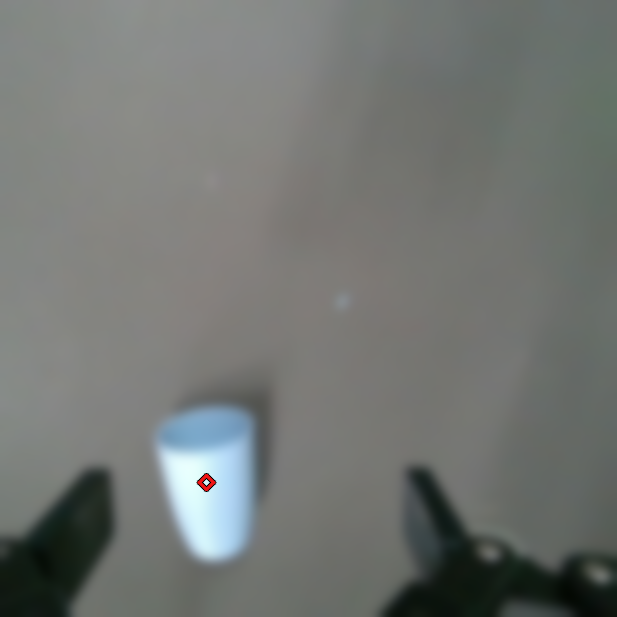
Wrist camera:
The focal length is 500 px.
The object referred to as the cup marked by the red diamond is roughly 131 mm long.
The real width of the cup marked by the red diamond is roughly 76 mm.
